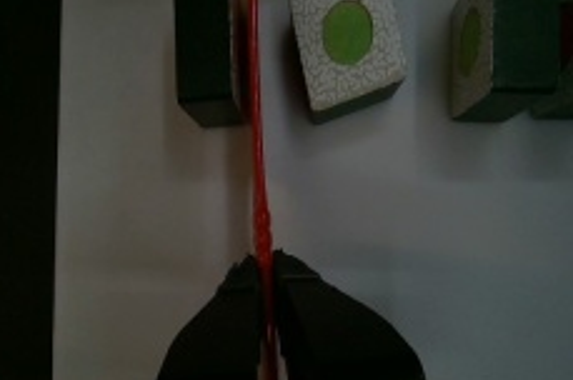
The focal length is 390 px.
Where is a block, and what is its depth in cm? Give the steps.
Position in the image: (346, 31)
Opposite edges: (298, 50), (399, 30)
Size in pixels = √((399 − 298)² + (50 − 30)²) = 103 px
Actual size ≈ 3.0 cm
Depth = focal length × actual size ÷ size in pixels = 390 × 3.0 ÷ 103 = 11.4 cm
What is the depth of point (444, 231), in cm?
13.5
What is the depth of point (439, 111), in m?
0.136
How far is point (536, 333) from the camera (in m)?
0.132
